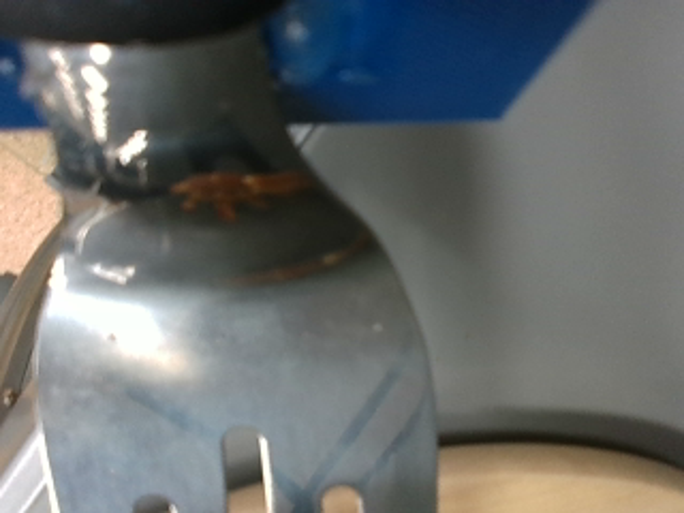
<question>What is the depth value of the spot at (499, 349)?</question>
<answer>Approximately 13.1 cm</answer>
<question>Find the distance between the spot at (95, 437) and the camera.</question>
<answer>Approximately 7.2 cm</answer>
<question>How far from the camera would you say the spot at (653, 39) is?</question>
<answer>Approximately 10.6 cm</answer>
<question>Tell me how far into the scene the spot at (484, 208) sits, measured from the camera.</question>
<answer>Approximately 11.8 cm</answer>
